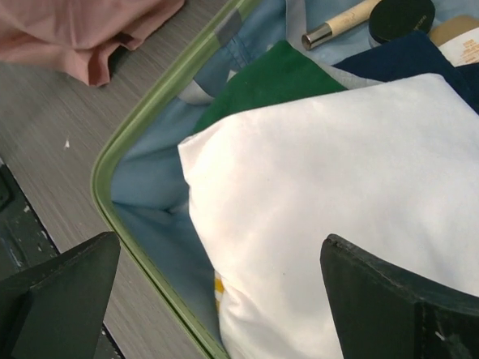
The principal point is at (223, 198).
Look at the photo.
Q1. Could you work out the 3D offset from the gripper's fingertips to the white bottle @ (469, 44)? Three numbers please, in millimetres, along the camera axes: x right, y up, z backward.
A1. (239, 166, -183)

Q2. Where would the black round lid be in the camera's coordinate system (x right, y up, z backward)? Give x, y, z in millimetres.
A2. (184, 185, -361)

